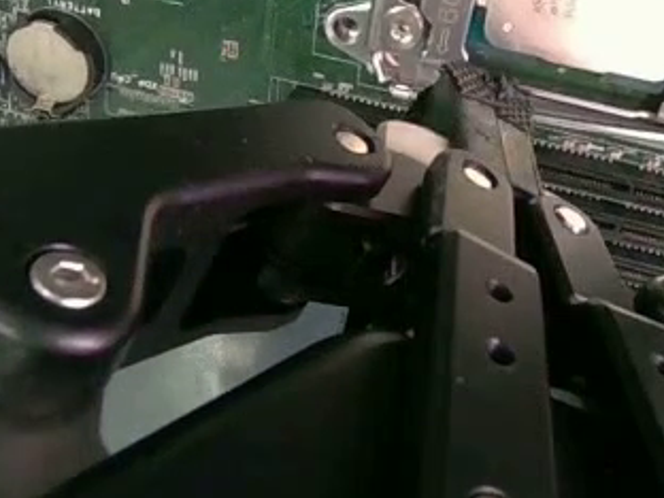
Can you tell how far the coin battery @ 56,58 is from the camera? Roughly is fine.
19 centimeters
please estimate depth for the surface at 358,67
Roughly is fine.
18 centimeters
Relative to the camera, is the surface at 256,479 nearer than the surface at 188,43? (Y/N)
Y
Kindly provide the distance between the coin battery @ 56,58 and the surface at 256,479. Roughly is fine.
15 centimeters
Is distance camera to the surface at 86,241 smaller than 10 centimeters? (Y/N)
Y
